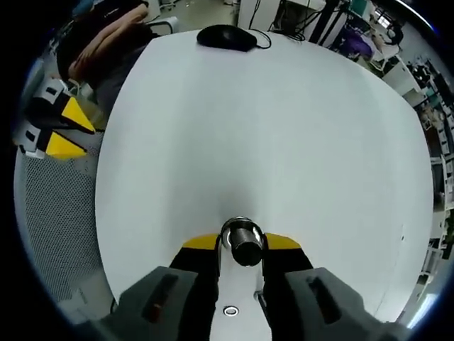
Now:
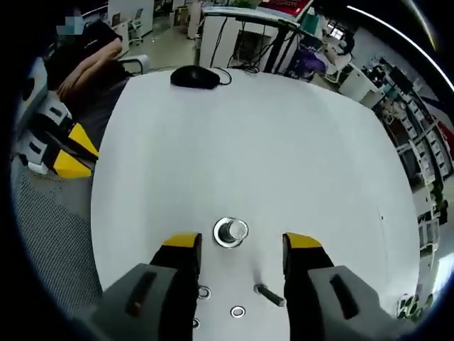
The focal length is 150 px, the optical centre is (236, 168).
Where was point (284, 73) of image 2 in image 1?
[329, 48]
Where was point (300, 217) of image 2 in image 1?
[326, 225]
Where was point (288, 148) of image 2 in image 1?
[331, 138]
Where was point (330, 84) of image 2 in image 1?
[375, 71]
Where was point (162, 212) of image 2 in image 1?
[170, 197]
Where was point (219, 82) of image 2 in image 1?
[256, 45]
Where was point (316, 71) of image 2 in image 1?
[361, 54]
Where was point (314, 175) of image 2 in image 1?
[353, 177]
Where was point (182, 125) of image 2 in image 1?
[206, 92]
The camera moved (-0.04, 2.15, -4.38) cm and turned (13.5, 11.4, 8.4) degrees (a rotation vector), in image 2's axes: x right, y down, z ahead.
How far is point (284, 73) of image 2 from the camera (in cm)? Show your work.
Match in image 1: (329, 48)
Lens distortion: too large to triangulate
Estimated depth ≈ 176.3 cm
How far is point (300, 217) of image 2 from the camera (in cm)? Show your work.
Match in image 1: (326, 225)
Lens distortion: too large to triangulate
Estimated depth ≈ 20.0 cm
